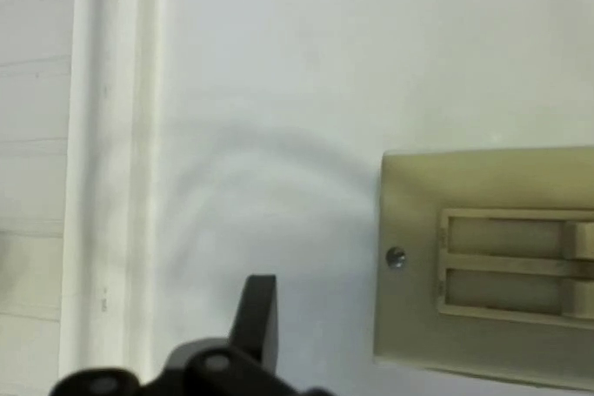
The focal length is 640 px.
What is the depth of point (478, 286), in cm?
19.4
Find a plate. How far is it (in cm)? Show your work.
Location: (580, 180)
Endpoints: (580, 147), (580, 391)
Size in the image = 391 - 147 = 244 px
Real size ~ 7.0 cm
Depth = focal length * real size / size in the image = 640 * 7.0 / 244 = 18.4 cm
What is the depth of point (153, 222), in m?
0.311
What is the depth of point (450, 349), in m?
0.198
